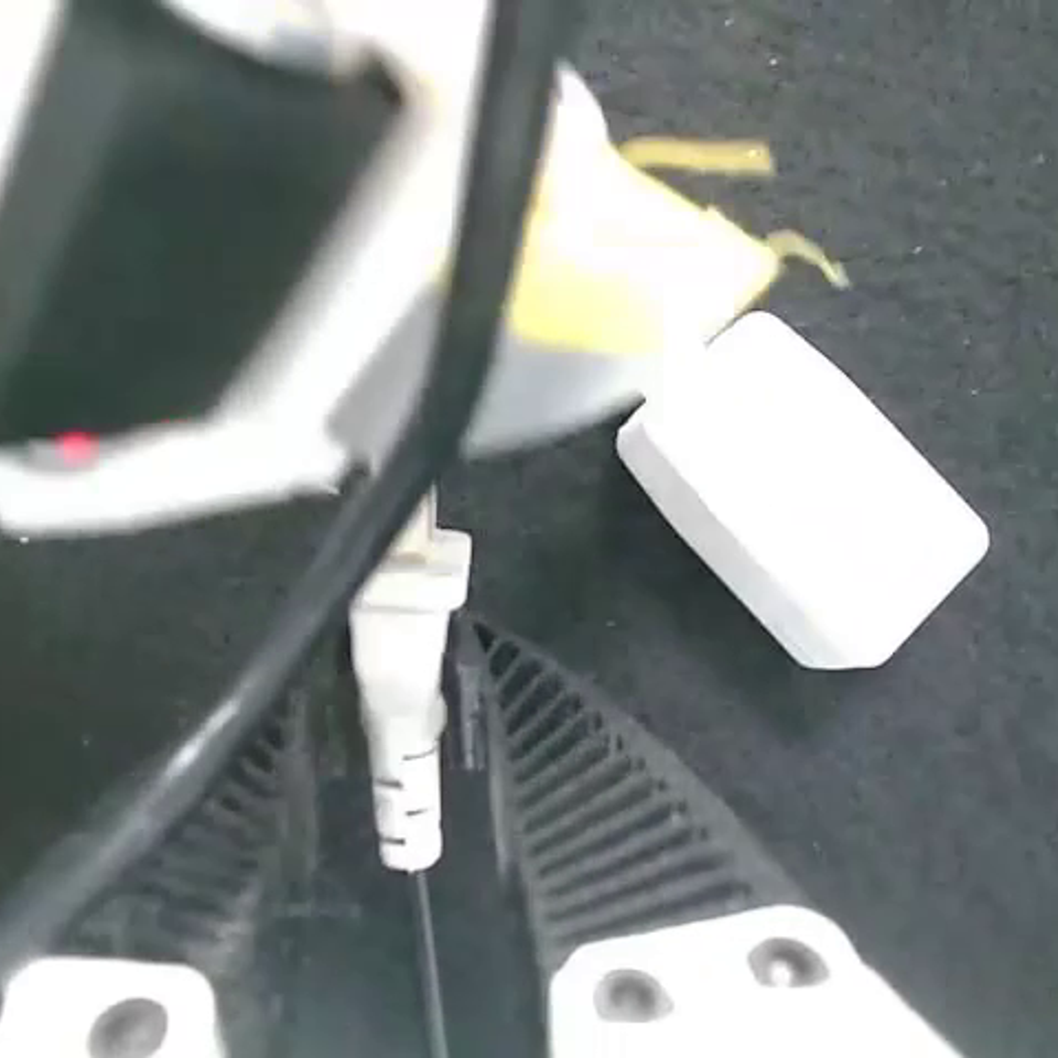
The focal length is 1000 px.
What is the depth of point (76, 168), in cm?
5.3
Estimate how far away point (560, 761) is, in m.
0.10
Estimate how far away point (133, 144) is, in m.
0.05
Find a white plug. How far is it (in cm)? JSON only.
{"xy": [406, 605], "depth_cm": 11.3}
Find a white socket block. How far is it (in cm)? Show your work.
Position in the image: (759, 450)
Endpoints: (714, 572), (883, 414)
Size in the image = √((883 - 714)² + (572 - 414)²) = 231 px
Physical size ≈ 3.2 cm
Depth = focal length × physical size / size in the image = 1000 × 3.2 / 231 = 13.9 cm
